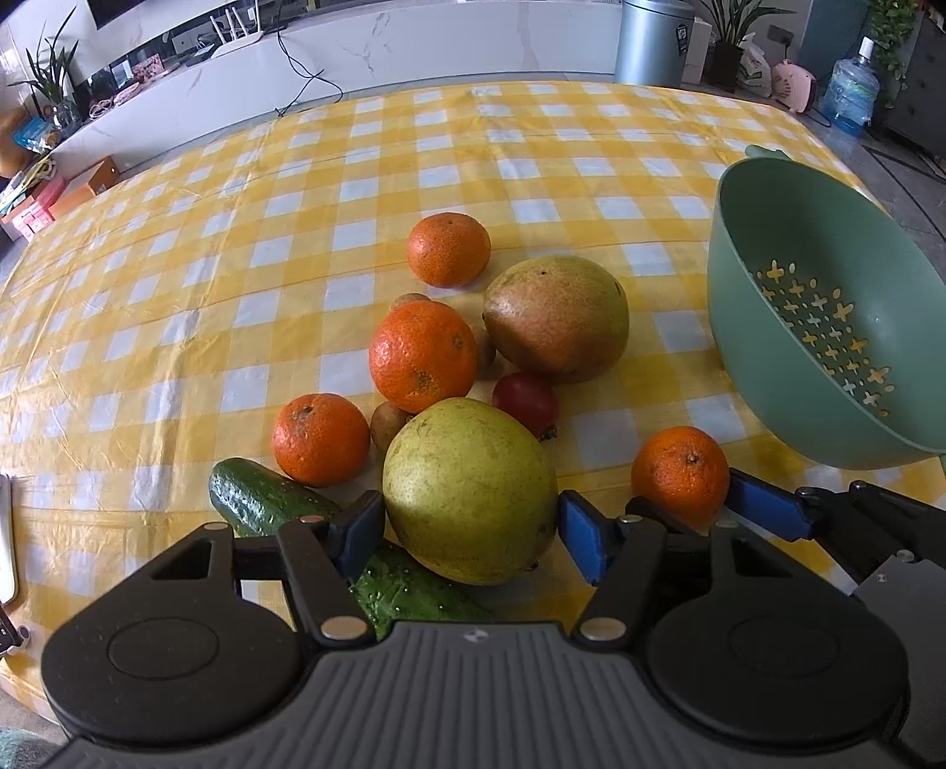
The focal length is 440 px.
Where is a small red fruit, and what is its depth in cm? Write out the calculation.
Position in the image: (525, 400)
Edge pixels: (500, 379), (557, 422)
Apparent span = sqrt((557 - 500)^2 + (422 - 379)^2) = 71 px
Real span: about 3.2 cm
Depth = focal length * real span / apparent span = 440 * 3.2 / 71 = 19.8 cm
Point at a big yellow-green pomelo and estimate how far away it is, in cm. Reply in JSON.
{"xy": [470, 488], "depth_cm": 13.1}
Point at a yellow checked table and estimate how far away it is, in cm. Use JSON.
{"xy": [237, 249], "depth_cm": 28.8}
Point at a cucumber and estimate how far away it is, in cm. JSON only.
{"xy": [272, 503], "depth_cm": 16.3}
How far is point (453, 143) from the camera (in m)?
0.34
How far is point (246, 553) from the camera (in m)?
0.09
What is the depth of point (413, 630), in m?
0.06
